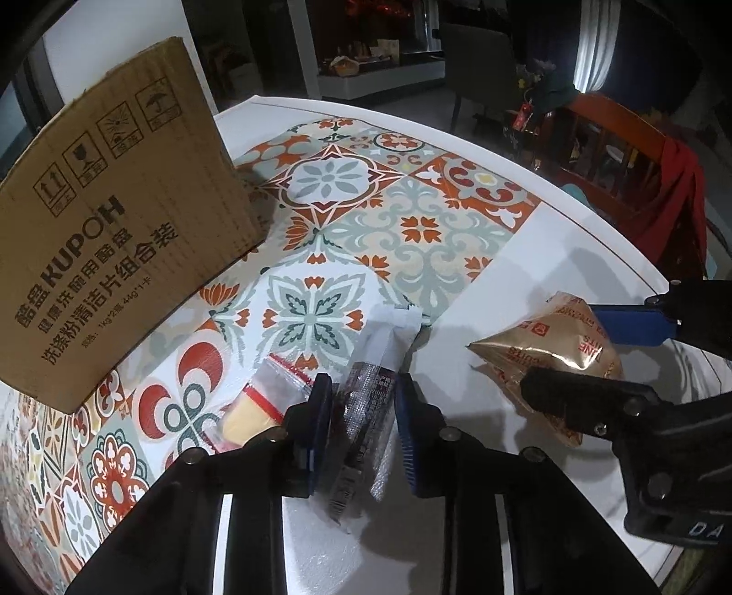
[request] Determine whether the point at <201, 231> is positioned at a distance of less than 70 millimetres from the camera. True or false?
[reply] false
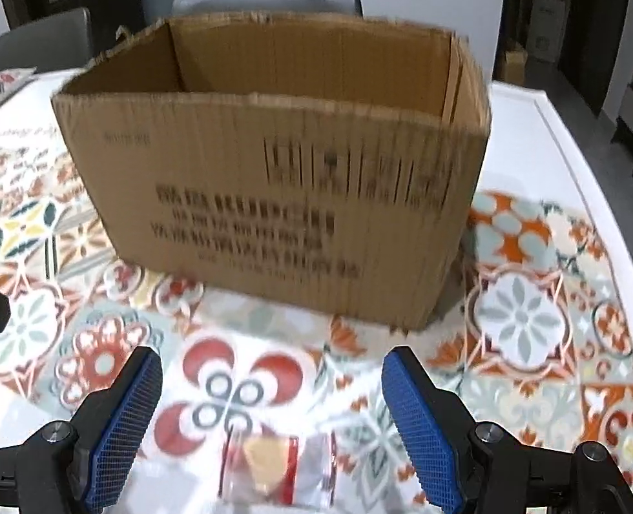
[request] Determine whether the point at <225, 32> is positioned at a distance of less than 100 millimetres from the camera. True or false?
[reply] false
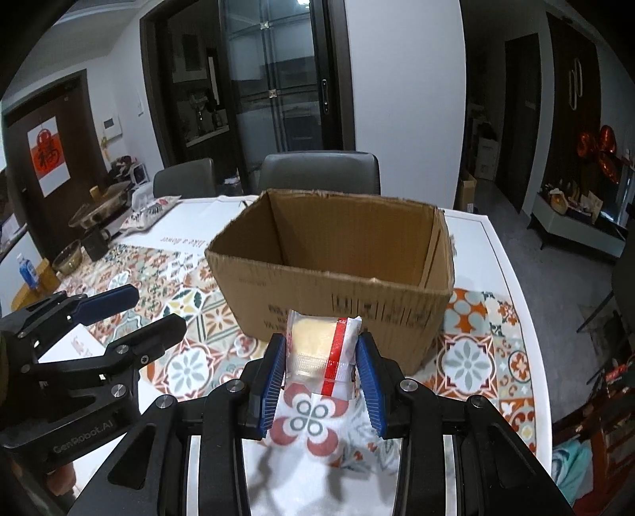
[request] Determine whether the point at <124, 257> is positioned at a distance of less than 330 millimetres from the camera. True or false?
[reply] false
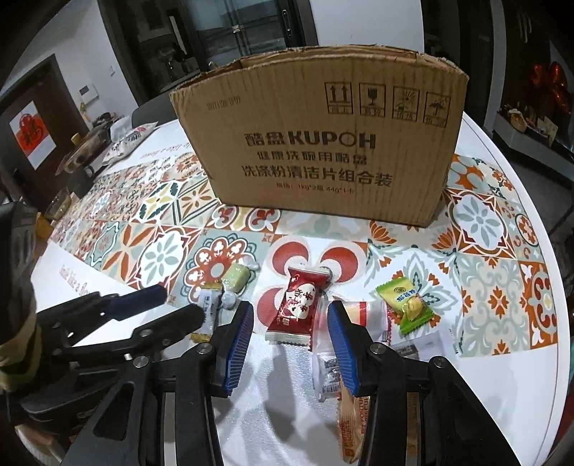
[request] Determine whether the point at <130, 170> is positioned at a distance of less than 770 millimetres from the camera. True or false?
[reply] true
